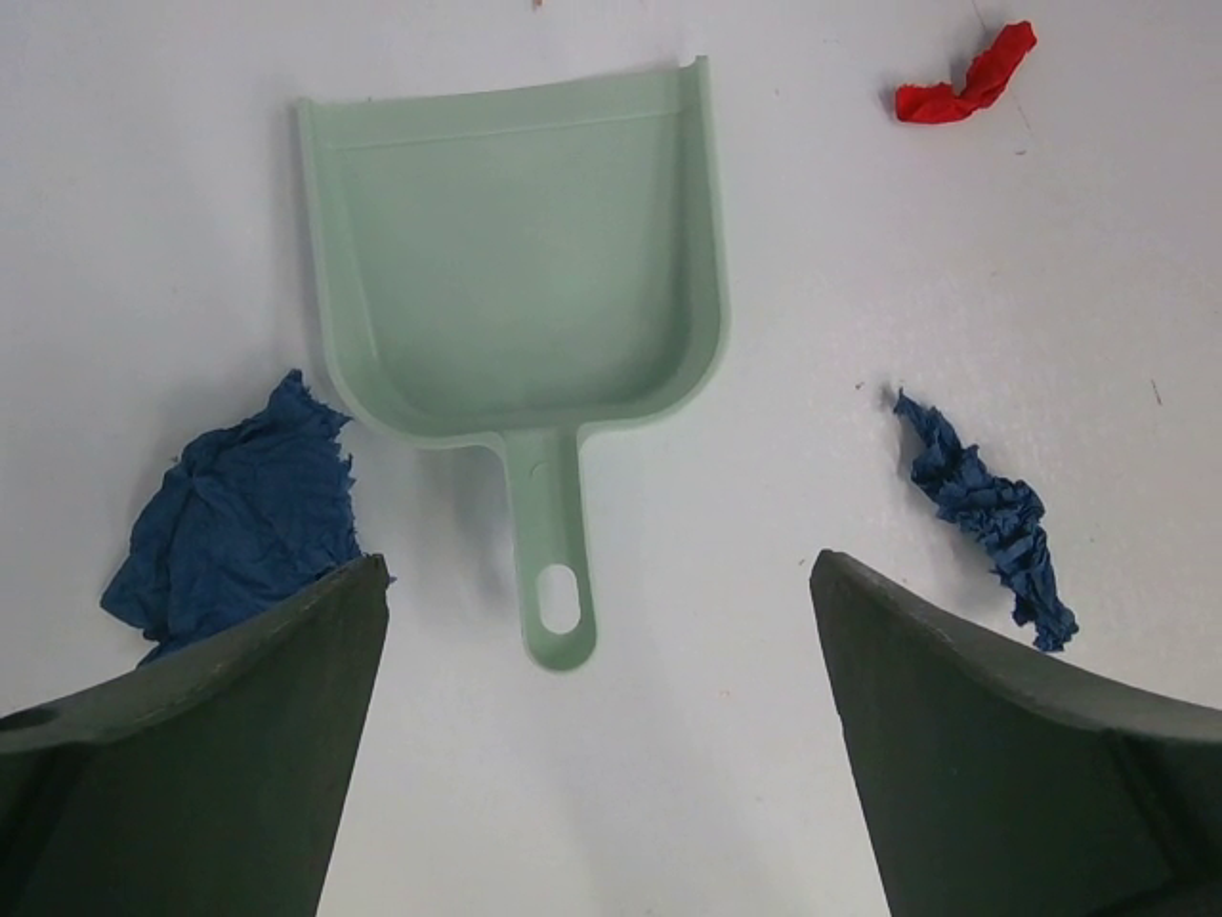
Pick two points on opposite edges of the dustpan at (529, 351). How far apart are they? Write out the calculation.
Physical size ≈ 20.2 cm
Edges: (502, 92), (563, 670)
Apparent size = sqrt((563 - 502)^2 + (670 - 92)^2) = 581 px
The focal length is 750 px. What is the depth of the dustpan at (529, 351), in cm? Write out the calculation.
Distance = focal length * physical size / apparent size = 750 * 20.2 / 581 = 26.1 cm
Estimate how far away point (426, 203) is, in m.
0.268
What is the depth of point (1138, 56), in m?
0.268
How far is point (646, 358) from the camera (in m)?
0.277
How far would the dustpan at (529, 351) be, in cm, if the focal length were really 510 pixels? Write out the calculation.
Distance = focal length * physical size / apparent size = 510 * 20.2 / 581 = 17.7 cm
